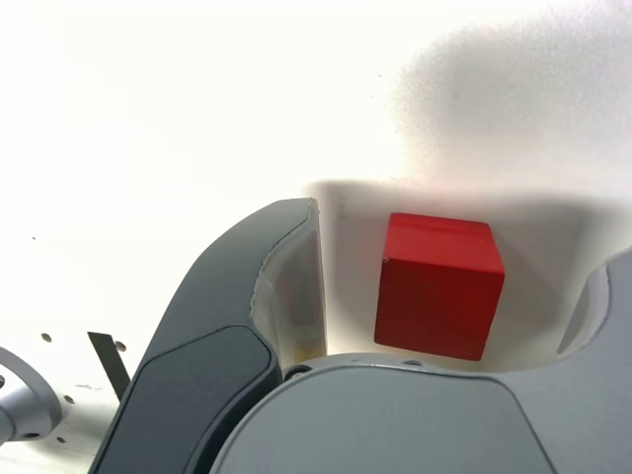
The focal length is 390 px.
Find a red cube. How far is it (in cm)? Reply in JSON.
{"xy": [441, 278], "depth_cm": 13.1}
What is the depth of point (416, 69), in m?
0.138
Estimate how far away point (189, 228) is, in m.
0.198
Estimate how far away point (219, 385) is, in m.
0.065
